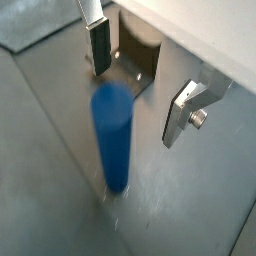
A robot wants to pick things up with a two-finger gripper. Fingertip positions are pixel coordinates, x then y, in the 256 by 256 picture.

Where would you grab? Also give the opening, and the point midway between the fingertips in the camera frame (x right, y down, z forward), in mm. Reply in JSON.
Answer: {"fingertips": [[84, 131], [141, 124]], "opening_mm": 60, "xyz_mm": [-12, 0, 167]}

